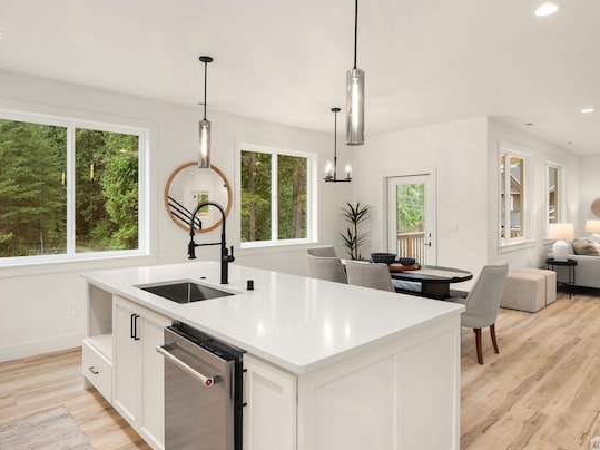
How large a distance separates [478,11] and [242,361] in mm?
2507

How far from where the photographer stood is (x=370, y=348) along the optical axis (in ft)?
4.59

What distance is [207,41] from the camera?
2992mm

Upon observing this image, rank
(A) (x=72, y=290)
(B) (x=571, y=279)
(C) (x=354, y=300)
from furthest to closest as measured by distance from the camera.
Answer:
(B) (x=571, y=279), (A) (x=72, y=290), (C) (x=354, y=300)

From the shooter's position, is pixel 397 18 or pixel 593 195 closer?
pixel 397 18

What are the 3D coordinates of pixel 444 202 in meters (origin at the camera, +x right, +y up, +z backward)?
(2.08, 0.33, -5.64)

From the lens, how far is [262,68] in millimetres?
3525

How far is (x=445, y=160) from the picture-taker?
5591mm

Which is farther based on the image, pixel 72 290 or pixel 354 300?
pixel 72 290

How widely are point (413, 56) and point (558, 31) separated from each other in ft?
3.31

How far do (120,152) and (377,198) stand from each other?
151 inches

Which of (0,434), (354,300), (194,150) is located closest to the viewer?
(354,300)

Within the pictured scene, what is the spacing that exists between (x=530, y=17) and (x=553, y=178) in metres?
6.75

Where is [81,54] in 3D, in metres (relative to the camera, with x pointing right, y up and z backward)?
(-1.73, 1.36, -3.25)

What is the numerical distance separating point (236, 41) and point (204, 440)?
8.58 feet

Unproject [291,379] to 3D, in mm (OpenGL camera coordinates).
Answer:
(-27, -485, -1255)

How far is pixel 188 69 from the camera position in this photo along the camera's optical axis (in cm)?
355

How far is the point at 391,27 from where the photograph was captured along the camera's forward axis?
2705 mm

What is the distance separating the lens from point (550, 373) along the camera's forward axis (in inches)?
125

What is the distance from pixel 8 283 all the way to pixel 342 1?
3.67 metres

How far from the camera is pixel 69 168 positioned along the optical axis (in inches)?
161

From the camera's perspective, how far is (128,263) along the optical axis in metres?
4.34

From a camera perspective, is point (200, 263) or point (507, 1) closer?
point (507, 1)
